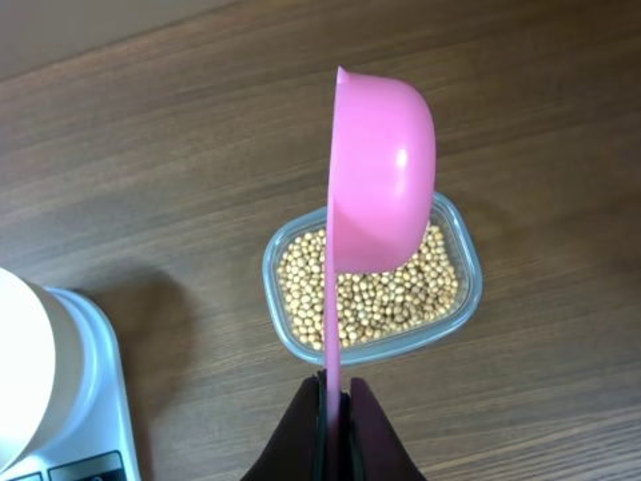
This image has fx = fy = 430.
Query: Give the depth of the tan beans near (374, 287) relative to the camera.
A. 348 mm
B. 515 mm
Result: A
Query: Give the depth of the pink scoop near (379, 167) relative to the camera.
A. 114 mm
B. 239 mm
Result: A
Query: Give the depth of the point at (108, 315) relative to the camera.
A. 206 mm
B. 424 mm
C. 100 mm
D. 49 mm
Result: B
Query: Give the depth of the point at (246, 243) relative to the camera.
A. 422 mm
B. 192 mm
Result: A
